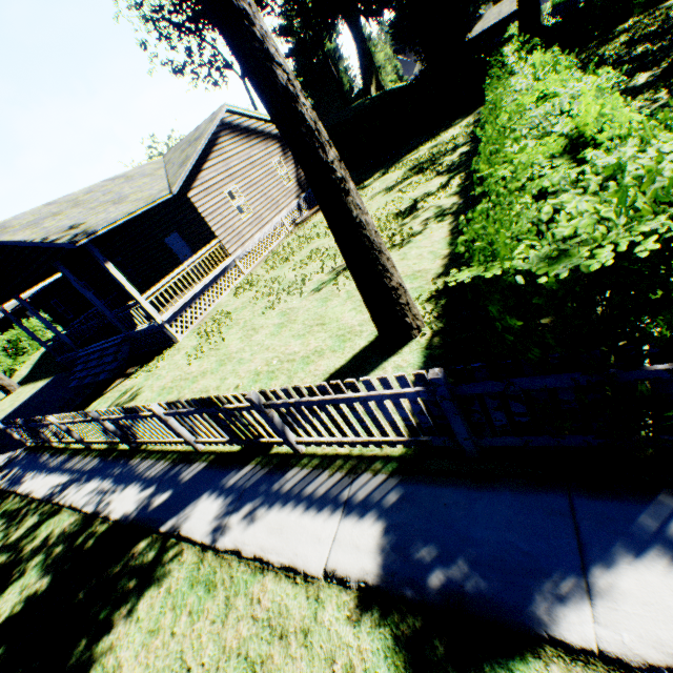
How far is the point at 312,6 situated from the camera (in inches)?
1663

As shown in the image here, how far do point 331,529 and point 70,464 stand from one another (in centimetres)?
850

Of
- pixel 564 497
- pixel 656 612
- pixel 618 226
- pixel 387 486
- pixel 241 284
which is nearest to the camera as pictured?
pixel 618 226

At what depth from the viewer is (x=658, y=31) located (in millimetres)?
14062

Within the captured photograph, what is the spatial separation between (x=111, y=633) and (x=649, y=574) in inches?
218

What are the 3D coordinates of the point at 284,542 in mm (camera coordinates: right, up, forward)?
(-604, -2386, 3906)

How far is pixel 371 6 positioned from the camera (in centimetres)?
4341

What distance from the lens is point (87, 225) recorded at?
36.9 feet

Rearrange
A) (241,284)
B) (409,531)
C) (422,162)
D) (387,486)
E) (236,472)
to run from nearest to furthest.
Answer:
(409,531)
(387,486)
(236,472)
(241,284)
(422,162)

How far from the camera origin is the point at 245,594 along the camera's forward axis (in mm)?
3633

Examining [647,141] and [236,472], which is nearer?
[647,141]

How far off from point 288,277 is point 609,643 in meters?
11.8

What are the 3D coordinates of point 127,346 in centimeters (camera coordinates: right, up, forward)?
(-873, -42, 1408)

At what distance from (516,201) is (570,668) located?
3.48 metres

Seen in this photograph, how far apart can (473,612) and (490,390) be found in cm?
173

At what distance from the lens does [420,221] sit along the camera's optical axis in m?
10.3

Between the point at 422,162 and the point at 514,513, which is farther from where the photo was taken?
the point at 422,162

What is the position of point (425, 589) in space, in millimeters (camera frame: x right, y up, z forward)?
(762, -2170, 2887)

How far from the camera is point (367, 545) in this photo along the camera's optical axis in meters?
3.41

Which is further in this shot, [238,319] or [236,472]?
[238,319]

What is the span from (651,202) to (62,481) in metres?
11.3

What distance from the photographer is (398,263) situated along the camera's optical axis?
342 inches

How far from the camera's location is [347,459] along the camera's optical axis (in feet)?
14.4
